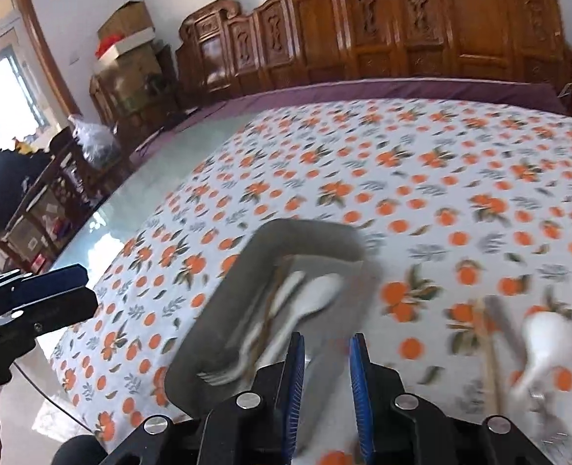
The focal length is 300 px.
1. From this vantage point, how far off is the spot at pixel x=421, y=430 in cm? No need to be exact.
approx. 6 cm
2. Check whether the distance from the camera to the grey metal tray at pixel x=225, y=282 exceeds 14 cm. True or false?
true
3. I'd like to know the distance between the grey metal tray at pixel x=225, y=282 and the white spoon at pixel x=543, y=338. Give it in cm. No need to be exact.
approx. 29 cm
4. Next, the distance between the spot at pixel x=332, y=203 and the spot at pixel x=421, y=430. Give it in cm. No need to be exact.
approx. 36 cm
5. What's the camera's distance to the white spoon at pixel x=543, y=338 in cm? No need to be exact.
approx. 16 cm
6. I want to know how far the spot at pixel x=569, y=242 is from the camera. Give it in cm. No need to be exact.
approx. 22 cm
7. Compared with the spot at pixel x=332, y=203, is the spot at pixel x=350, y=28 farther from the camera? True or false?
true
